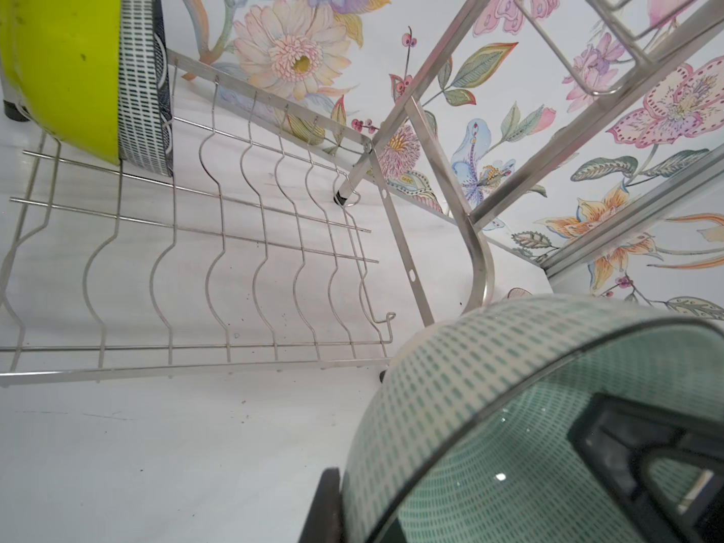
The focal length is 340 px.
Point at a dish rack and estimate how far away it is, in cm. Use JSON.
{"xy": [293, 221], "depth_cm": 38.8}
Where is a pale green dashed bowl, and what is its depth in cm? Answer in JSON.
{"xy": [466, 503], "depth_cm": 12.7}
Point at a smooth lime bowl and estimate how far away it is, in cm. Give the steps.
Location: (56, 36)
Opposite edges: (9, 81), (118, 81)
Apparent span = 118 - 9 = 109 px
Real span ~ 5.8 cm
Depth = focal length * real span / apparent span = 340 * 5.8 / 109 = 18.1 cm
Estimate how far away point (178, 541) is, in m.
0.206
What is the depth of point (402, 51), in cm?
44.0
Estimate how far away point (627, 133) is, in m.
0.547
